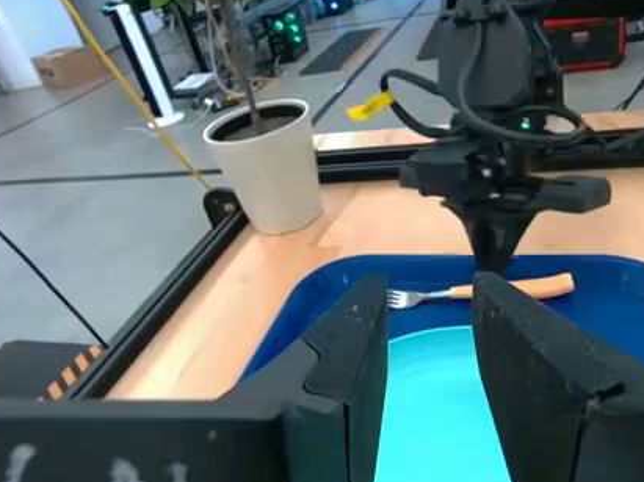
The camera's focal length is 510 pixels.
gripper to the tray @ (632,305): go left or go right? Right
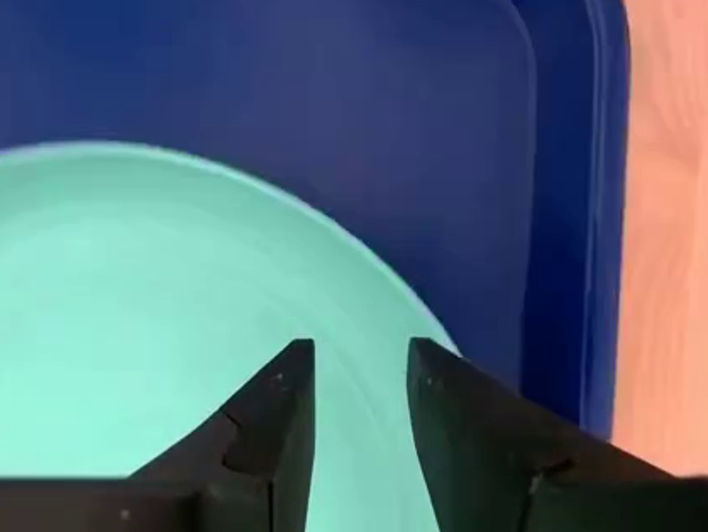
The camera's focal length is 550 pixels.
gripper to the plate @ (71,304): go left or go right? Left
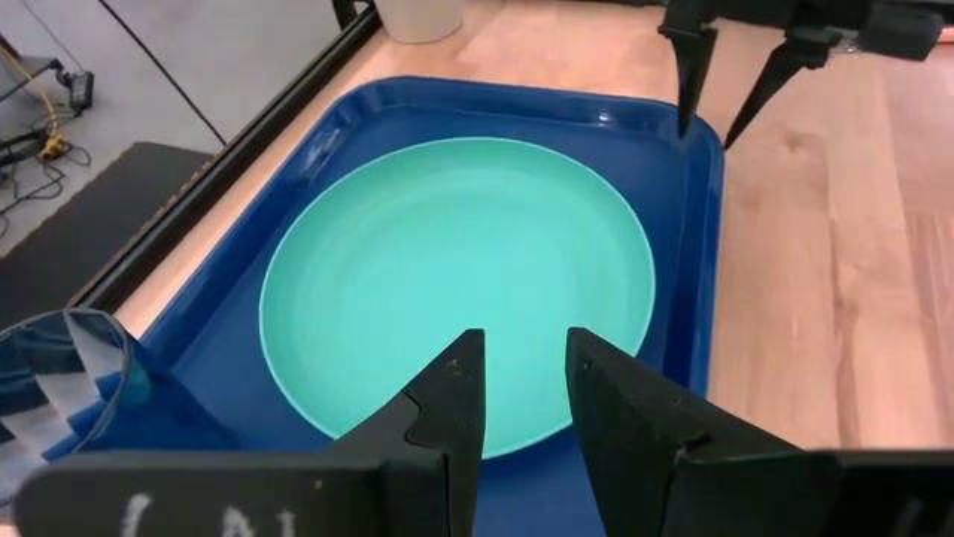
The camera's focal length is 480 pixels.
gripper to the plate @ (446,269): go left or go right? Left
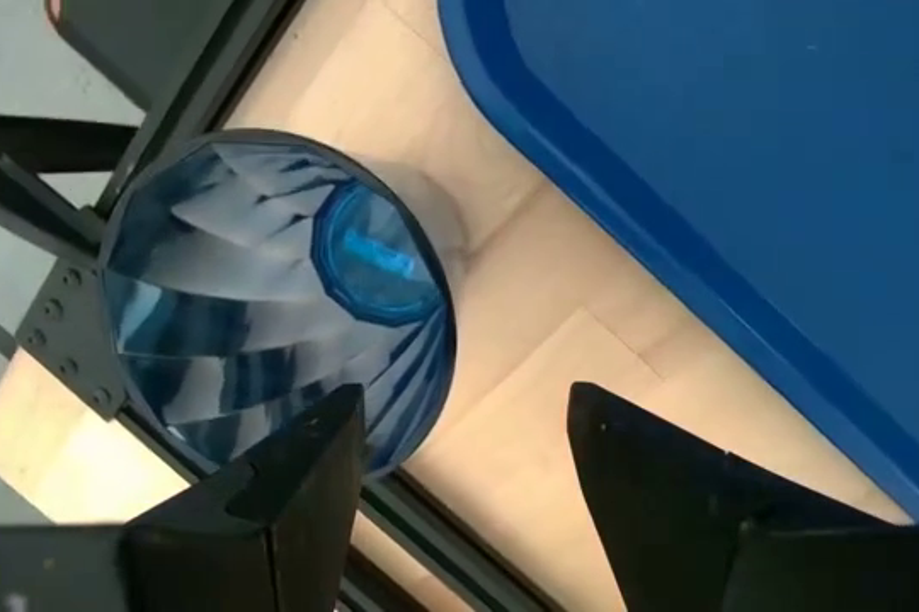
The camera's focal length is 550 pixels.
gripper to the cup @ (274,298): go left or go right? Left
